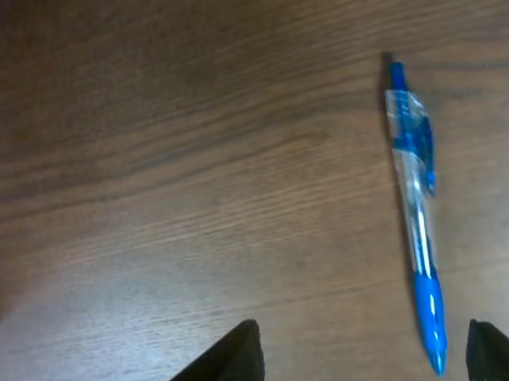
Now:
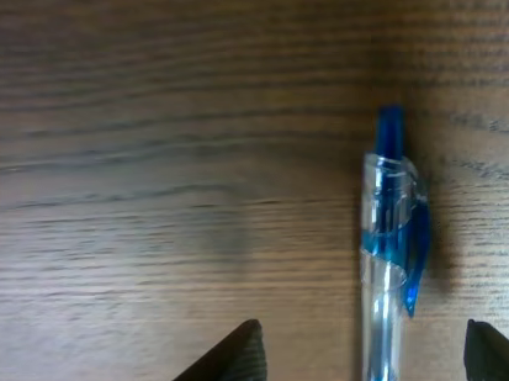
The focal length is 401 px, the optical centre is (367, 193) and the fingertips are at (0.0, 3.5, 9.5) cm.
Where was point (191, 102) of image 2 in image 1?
[285, 87]
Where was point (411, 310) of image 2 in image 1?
[432, 191]
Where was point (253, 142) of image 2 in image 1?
[322, 104]
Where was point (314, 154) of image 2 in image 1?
[359, 104]
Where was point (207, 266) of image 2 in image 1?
[301, 192]
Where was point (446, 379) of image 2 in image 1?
[469, 243]
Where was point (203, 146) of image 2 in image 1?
[294, 112]
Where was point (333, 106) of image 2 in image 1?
[365, 72]
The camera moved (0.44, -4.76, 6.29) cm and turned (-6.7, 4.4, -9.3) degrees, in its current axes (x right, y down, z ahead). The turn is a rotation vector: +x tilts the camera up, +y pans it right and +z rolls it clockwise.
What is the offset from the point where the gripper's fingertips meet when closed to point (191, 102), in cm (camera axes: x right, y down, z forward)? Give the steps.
In image 1: (285, 87)
Lens distortion: small
Corrected for the turn = (285, 87) rotated by (6.7, -4.4, 9.3) degrees = (272, 17)
Disparity in y = 17 - 102 = -85 px
Pixels from centre = 17 - 193 = -176 px
Depth = (focal length * move down - pixels from centre * move ahead) / disparity = (401 * (-4.76) - (-176) * 6.29) / (-85) = (-1908.76 - (-1107.04)) / (-85) = -801.72 / (-85) = 9.4 cm
Right of the camera = (x - centre x) * depth / focal length = (191 - 367) * 9.4 / 401 = -4.1 cm
Down from the camera = (y - centre y) * depth / focal length = (102 - 193) * 9.4 / 401 = -2.1 cm
Offset = (right, down, depth) - fingertips = (-4.1, -2.1, 9.4) - (0.0, 3.5, 9.5) = (-4.1, -5.6, -0.1) cm
If I closed now, would that point be between the fingertips? no
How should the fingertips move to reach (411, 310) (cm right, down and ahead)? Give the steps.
In image 1: (432, 191)
Lens distortion: small
Corrected for the turn = (432, 191) rotated by (6.7, -4.4, 9.3) degrees = (404, 152)
Disparity in y = 152 - 310 = -158 px
Pixels from centre = 152 - 193 = -41 px
Depth = (focal length * move down - pixels from centre * move ahead) / disparity = (401 * (-4.76) - (-41) * 6.29) / (-158) = (-1908.76 - (-257.89)) / (-158) = -1650.87 / (-158) = 10.4 cm
Right of the camera = (x - centre x) * depth / focal length = (411 - 367) * 10.4 / 401 = 1.1 cm
Down from the camera = (y - centre y) * depth / focal length = (310 - 193) * 10.4 / 401 = 3.0 cm
Offset = (right, down, depth) - fingertips = (1.1, 3.0, 10.4) - (0.0, 3.5, 9.5) = (1.1, -0.5, 0.9) cm
If I closed now, would that point be between the fingertips? maybe
